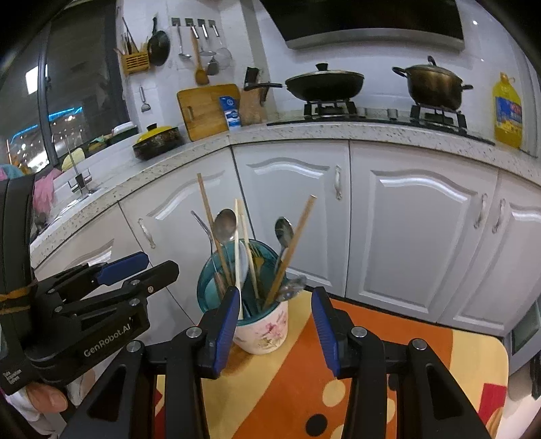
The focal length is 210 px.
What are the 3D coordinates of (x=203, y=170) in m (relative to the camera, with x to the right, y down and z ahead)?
(-0.239, -0.240, 0.665)

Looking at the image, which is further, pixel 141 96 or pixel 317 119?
pixel 141 96

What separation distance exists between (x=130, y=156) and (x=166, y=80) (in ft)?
1.49

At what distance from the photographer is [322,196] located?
0.65 m

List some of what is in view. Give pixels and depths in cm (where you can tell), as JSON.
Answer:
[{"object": "oil bottle", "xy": [507, 111]}, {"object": "teal liner", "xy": [209, 284], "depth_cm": 28.1}]

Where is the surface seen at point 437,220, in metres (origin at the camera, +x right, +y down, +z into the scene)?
(0.467, -0.055, 0.450)

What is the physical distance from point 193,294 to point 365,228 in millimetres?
664

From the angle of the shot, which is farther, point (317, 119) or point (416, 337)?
point (317, 119)

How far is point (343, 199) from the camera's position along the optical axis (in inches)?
23.90

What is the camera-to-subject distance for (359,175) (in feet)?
1.75

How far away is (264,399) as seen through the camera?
22.7 cm

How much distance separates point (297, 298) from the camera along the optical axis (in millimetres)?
372

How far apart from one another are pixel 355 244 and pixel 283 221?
1.728 ft

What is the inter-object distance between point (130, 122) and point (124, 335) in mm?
1228

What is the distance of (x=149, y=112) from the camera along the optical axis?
83.8cm

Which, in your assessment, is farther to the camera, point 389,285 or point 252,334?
point 389,285

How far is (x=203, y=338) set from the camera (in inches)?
2.78

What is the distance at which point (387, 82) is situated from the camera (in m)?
0.67
